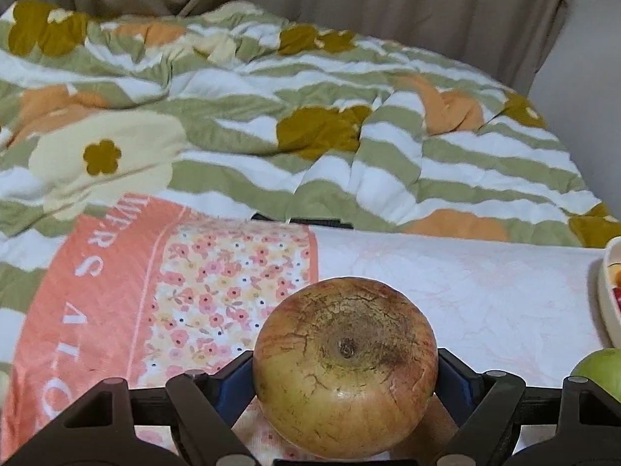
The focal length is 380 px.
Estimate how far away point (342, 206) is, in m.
0.508
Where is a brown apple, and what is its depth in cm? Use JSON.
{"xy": [345, 362], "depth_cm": 11.6}
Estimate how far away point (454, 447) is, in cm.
6.8
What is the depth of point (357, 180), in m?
0.539
